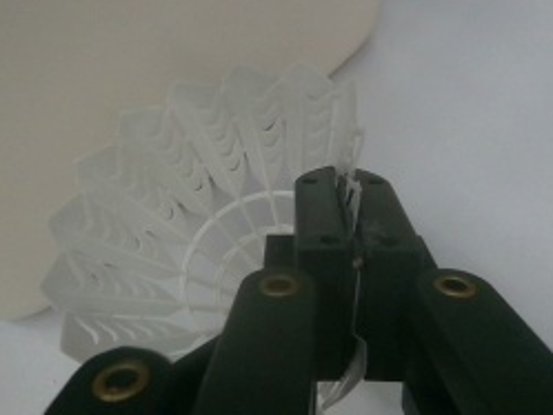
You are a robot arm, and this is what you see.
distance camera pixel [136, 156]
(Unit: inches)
~6 inches.
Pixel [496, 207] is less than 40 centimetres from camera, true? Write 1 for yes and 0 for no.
1
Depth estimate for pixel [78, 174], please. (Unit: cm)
~15 centimetres.
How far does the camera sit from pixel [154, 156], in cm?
~16 centimetres.
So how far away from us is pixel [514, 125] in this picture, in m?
~0.23 metres.
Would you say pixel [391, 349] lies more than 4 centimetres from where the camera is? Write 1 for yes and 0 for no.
1
